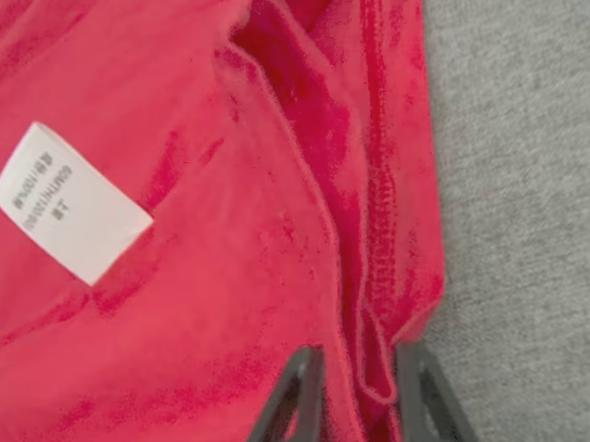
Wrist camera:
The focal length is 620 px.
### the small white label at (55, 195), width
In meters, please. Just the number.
0.023

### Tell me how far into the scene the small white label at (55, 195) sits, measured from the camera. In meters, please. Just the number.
0.144

